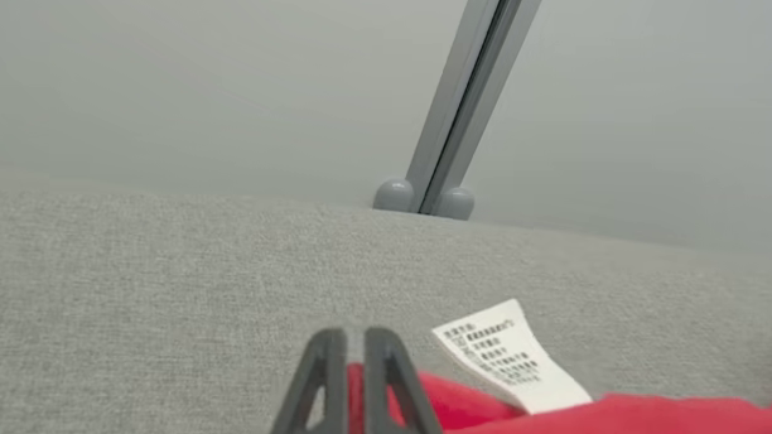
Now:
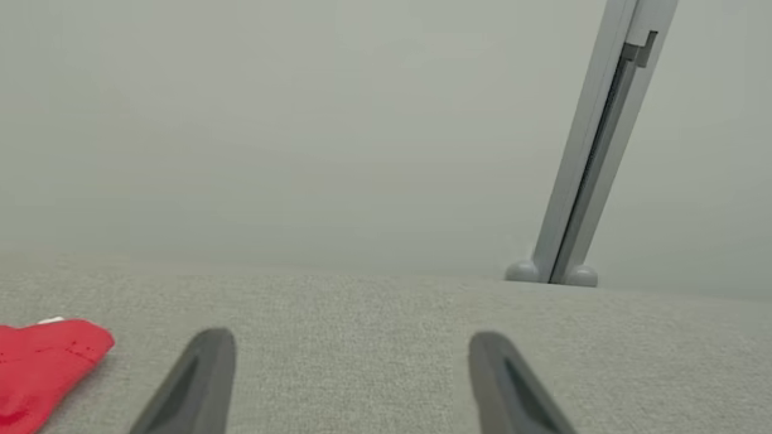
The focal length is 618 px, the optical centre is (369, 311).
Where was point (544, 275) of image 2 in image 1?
[417, 198]
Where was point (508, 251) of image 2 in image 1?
[387, 170]
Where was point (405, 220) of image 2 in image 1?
[259, 119]
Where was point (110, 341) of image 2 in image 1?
out of view
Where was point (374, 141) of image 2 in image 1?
[219, 14]
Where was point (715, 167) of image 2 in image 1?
[609, 86]
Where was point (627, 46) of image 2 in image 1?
out of view
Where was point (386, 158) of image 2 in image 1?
[236, 38]
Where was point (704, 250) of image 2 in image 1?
[586, 177]
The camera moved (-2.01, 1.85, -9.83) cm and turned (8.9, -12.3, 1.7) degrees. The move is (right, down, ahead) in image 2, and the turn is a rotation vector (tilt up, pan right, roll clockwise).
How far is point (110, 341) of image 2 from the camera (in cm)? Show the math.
Same point in image 1: out of view, so can't triangulate
Depth by eye ≈ 28.4 cm
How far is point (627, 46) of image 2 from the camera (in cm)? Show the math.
Same point in image 1: out of view, so can't triangulate
Depth by eye ≈ 62.0 cm
